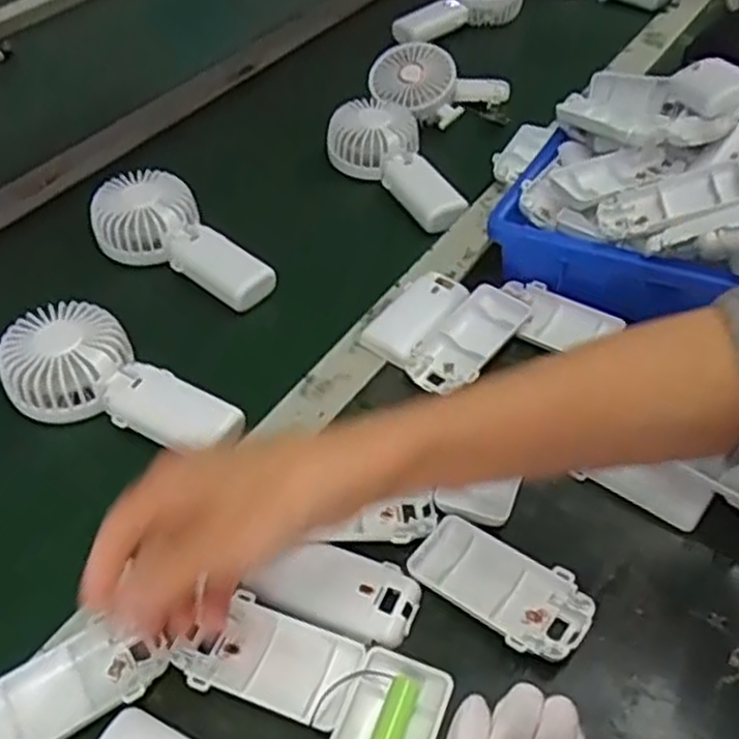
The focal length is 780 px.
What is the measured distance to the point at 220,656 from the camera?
404 millimetres

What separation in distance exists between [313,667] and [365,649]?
2.9cm

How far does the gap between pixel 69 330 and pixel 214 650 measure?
0.859 feet

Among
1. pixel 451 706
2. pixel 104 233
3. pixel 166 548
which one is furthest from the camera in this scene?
pixel 104 233

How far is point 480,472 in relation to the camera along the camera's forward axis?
34.5 cm

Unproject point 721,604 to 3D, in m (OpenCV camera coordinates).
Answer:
(0.189, 0.126, 0.418)

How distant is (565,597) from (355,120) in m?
0.51

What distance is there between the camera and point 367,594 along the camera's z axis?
411mm

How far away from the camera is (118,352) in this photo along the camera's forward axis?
552mm

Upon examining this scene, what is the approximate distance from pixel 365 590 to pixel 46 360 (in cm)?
27.8

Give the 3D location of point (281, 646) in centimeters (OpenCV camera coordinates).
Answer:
(-4.6, 14.3, 40.4)

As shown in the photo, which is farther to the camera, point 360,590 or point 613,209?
point 613,209

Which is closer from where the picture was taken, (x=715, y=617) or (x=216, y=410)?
(x=715, y=617)

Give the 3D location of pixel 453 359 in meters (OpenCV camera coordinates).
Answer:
(0.059, -0.007, 0.549)

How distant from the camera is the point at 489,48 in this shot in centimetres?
106.3

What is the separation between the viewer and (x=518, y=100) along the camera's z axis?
1.12 metres

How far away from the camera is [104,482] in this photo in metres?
0.57

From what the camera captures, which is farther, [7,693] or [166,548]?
[7,693]

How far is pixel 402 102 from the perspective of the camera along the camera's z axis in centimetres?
81.5

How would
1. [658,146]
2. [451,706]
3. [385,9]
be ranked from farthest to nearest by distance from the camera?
[385,9]
[658,146]
[451,706]

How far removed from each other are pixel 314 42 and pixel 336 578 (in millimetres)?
784

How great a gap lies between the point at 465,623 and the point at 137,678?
169mm

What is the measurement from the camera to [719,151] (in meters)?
0.57
